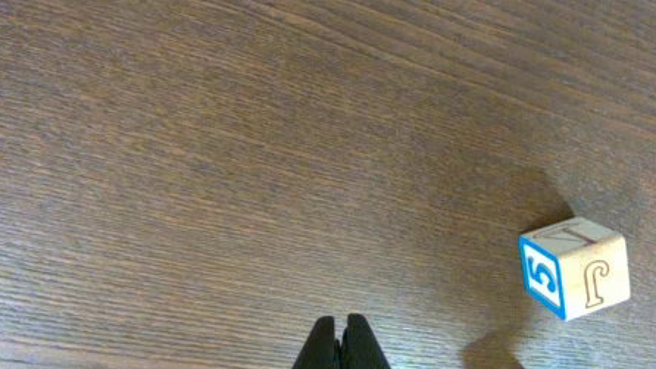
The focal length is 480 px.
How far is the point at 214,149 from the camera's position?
0.610ft

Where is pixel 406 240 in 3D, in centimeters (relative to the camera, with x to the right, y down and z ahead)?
(3.4, 2.4, 20.7)

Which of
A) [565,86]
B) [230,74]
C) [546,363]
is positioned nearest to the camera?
[230,74]

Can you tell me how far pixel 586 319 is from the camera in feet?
0.76

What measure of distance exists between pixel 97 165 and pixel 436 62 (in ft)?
0.45

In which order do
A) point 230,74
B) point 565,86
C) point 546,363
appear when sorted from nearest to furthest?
point 230,74, point 565,86, point 546,363

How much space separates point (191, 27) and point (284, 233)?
0.09 meters

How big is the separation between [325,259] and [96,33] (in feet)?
0.40

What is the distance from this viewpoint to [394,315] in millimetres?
214

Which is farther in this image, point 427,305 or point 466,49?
point 427,305

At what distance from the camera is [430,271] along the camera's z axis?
0.694 feet

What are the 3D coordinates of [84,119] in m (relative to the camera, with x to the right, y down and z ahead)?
(-0.089, -0.024, 0.177)

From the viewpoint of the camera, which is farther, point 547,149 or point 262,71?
point 547,149

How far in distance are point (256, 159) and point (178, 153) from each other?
0.03 metres

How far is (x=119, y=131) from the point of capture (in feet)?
0.59

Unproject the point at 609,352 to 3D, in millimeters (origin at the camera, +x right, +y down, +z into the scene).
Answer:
(143, 85, 237)

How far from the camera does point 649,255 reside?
22.8 centimetres

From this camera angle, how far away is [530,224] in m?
0.21

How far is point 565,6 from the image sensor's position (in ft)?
0.64

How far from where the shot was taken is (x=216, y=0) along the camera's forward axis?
175 millimetres

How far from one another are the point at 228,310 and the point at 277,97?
0.09 meters

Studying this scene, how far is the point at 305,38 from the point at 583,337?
0.641 feet
